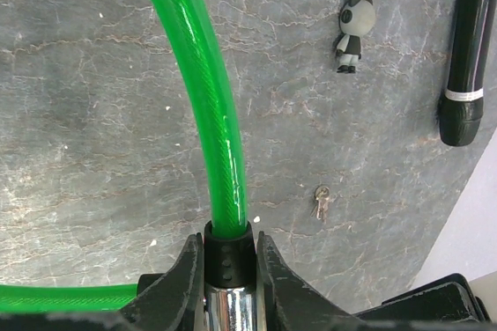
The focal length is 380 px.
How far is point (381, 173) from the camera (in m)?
0.436
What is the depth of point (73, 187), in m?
0.218
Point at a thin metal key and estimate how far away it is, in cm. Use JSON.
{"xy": [322, 194], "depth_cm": 37.3}
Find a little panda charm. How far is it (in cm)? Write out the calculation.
Pixel: (358, 11)
Opposite edges: (340, 27), (369, 30)
Apparent size = √((369 − 340)² + (30 − 27)²) = 29 px
True size ≈ 2.3 cm
Distance = focal length × true size / apparent size = 380 × 2.3 / 29 = 30.1 cm
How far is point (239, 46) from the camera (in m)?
0.247
